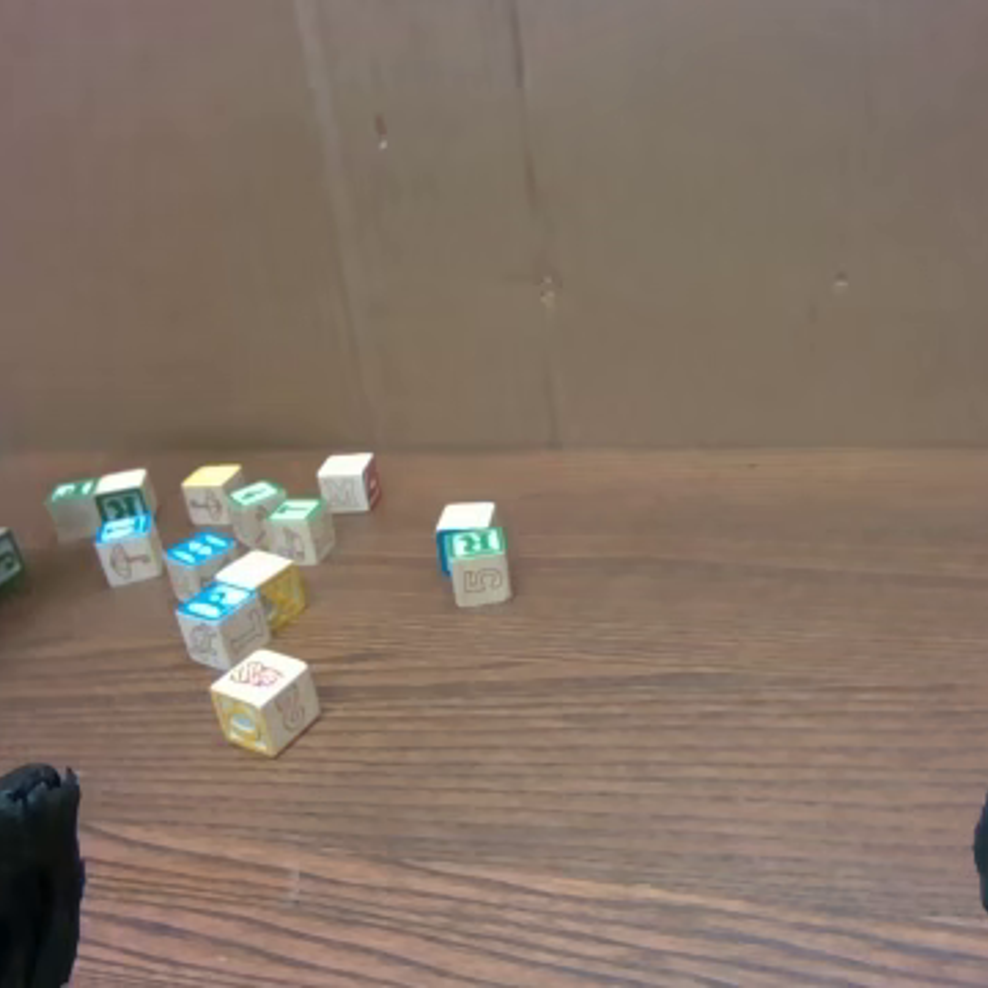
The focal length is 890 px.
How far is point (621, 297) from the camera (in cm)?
60.0
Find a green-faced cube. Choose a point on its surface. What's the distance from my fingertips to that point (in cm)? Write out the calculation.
Where the fingertips would meet: pixel (553, 817), depth ~ 9.5 cm
Green-faced cube: pixel (481, 574), depth ~ 47.3 cm
Forward = object depth - fingertip depth = 47.3 - 9.5 = 37.8 cm
Right of the fingertips ~ -3.9 cm
Down from the fingertips ~ 1.0 cm
Straight-line distance = sqrt(forward**2 + right**2 + down**2) = sqrt(37.8**2 + (-3.9)**2 + 1.0**2) = 38.0 cm
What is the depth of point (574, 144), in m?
0.561
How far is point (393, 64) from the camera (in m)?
0.564
